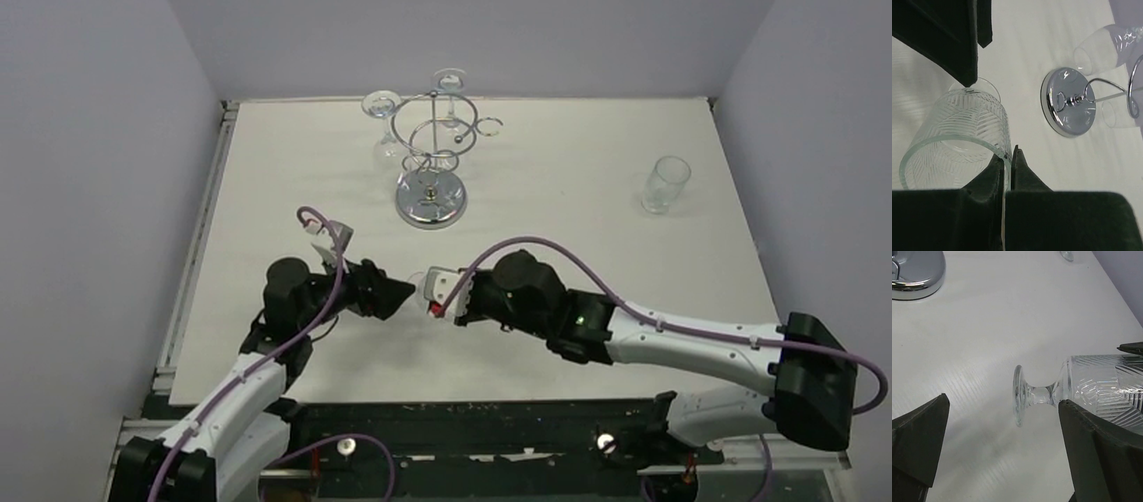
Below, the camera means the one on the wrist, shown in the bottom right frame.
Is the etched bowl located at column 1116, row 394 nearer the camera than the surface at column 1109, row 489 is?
no
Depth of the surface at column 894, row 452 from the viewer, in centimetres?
It's roughly 8.0 cm from the lens.
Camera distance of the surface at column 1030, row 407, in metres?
Roughly 0.310 m.
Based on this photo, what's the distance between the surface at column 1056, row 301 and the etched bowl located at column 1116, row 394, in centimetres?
Roughly 35.3 cm in a straight line.
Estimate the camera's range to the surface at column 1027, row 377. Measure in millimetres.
Maybe 330 mm.
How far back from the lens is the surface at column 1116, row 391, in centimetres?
Its depth is about 15.7 cm.
